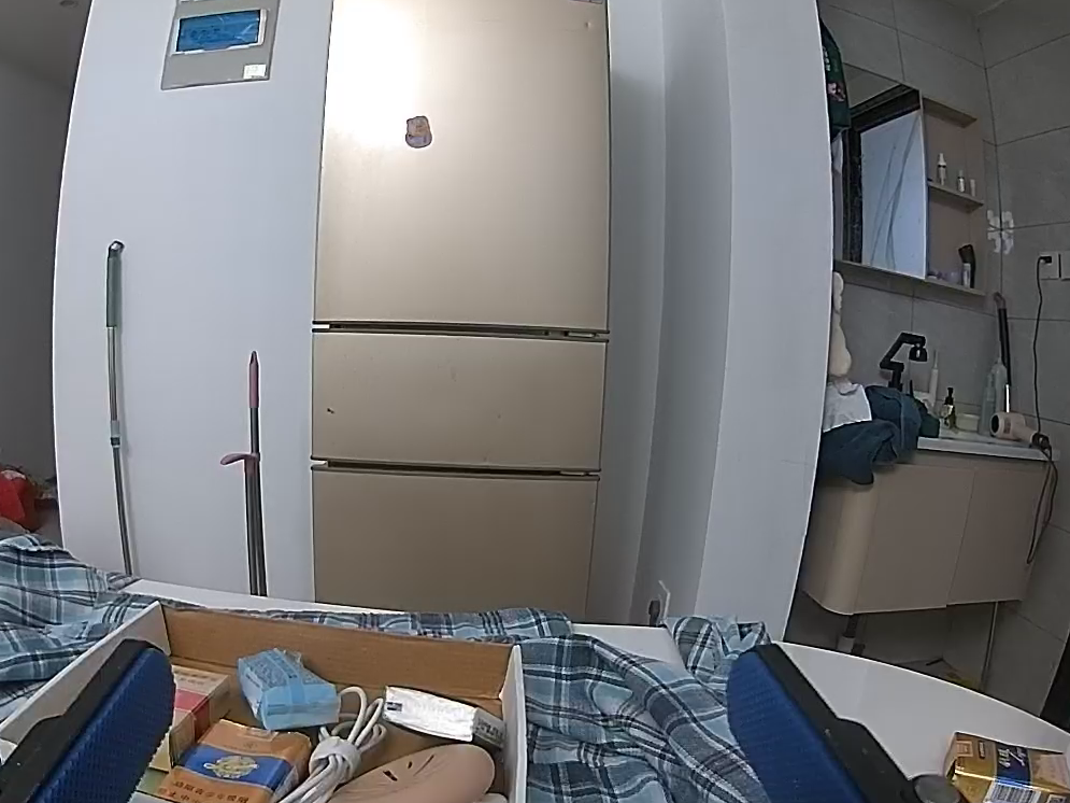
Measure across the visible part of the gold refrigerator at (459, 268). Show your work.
Actual span ≈ 51.3 cm
Edges: (317, 264), (608, 274)
Span in the image = √((608 - 317)² + (274 - 264)²) = 291 px
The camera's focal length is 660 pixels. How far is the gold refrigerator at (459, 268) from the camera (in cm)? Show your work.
Distance from the camera = focal length · actual span / span in the image = 660 · 51.3 / 291 = 116.4 cm
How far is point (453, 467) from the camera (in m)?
1.18
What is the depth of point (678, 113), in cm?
141.4
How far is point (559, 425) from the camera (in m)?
1.16
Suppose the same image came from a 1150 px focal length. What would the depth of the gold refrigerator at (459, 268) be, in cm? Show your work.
Distance from the camera = focal length · actual span / span in the image = 1150 · 51.3 / 291 = 202.7 cm
